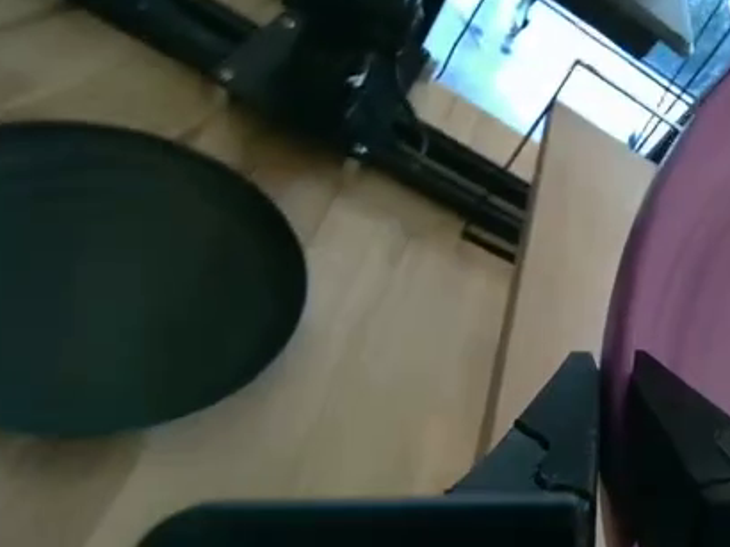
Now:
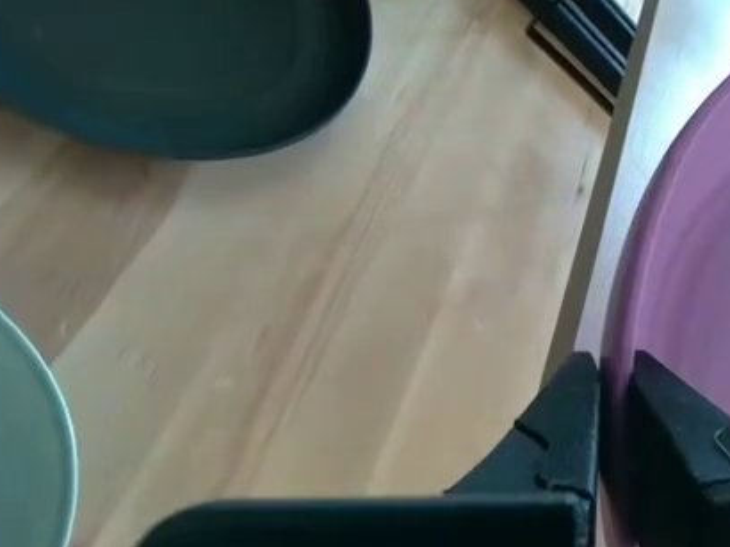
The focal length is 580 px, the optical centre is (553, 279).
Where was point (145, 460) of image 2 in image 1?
out of view
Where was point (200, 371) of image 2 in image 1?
out of view
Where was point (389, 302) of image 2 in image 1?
hidden
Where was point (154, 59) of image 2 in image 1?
[120, 345]
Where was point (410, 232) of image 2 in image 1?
[369, 441]
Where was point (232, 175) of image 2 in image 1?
[192, 428]
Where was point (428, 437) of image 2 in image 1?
out of view
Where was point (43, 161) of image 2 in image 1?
[16, 456]
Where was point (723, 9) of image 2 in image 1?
[607, 182]
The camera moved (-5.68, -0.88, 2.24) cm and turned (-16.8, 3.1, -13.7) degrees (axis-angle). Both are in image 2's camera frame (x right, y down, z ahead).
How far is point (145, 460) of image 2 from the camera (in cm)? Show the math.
Same point in image 1: out of view, so can't triangulate
Depth ≈ 22.1 cm
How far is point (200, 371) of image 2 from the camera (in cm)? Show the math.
Same point in image 1: out of view, so can't triangulate
Depth ≈ 24.1 cm
